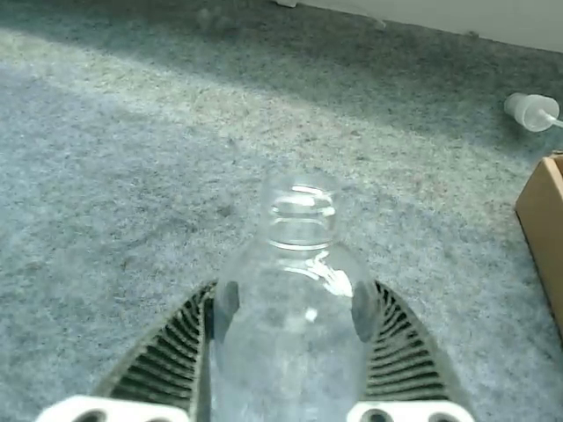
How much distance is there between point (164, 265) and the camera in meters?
0.220

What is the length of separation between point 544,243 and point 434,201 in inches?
2.53

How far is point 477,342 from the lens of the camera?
0.195 m

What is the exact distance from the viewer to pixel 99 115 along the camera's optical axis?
30.2 cm

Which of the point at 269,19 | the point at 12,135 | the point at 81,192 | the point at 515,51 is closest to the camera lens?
the point at 81,192

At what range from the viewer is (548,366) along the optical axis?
0.188 m

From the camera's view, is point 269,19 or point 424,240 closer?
point 424,240

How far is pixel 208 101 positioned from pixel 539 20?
0.306 meters

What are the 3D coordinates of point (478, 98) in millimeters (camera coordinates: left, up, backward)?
(-151, 91, -323)

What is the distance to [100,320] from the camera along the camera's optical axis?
19.9 centimetres

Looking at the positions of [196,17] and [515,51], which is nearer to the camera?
[515,51]

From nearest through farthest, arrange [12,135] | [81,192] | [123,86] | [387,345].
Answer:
1. [387,345]
2. [81,192]
3. [12,135]
4. [123,86]

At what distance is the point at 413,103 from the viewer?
0.318m

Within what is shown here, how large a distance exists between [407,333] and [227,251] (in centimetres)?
14.3

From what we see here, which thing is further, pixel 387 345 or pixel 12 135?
pixel 12 135

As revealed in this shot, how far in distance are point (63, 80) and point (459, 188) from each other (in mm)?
322

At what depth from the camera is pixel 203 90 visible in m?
0.325

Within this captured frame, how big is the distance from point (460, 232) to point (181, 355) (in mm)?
194

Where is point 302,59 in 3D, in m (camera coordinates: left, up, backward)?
(-0.009, 0.137, -0.357)

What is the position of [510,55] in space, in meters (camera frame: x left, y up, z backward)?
(-0.199, 0.142, -0.362)

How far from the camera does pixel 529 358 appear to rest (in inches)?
7.49

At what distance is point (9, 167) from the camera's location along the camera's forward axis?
0.872 ft

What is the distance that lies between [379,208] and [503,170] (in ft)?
0.315
